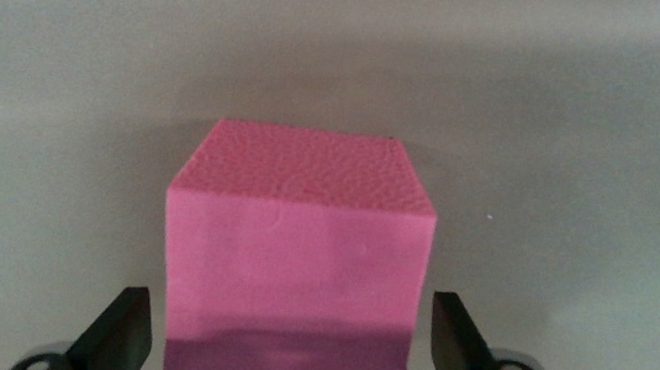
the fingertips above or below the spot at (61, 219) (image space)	below
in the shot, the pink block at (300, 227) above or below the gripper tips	above
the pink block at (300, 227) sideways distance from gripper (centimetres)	0.6 right
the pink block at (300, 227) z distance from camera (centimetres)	10.5
